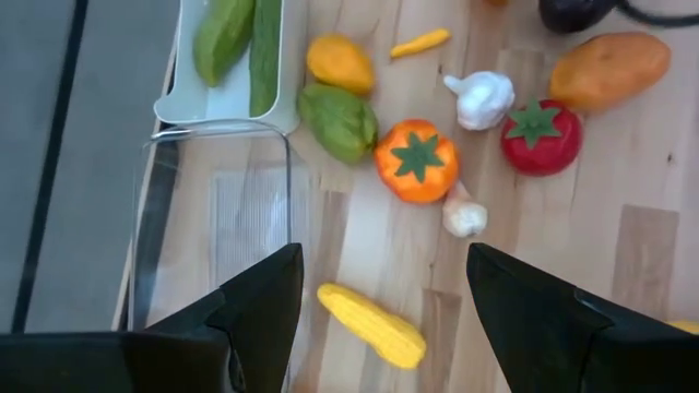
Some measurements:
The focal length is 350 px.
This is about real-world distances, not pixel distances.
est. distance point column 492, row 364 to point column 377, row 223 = 18.0 cm.
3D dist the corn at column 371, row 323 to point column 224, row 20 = 36.3 cm.
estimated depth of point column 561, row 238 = 34.4 cm.
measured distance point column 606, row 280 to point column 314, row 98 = 33.3 cm.
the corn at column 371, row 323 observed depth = 34.2 cm.
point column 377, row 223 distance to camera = 38.4 cm.
